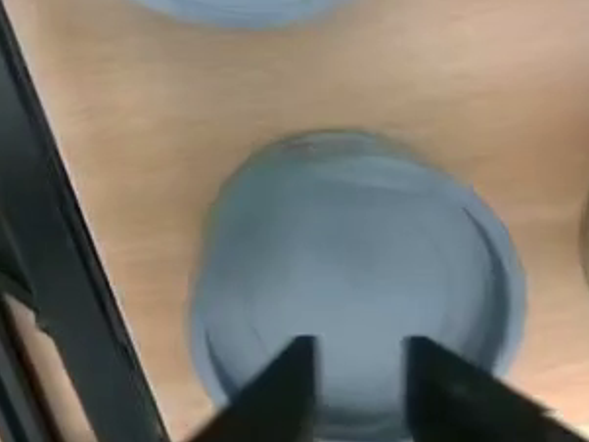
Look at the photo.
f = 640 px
camera depth of point <484, 49>: 14 centimetres
point <386, 202> camera range: 14 centimetres
farther of point <413, 57> and point <300, 349>: Point <413, 57>
point <227, 40> observed depth: 13 centimetres
camera-to-point <409, 329> distance: 14 centimetres
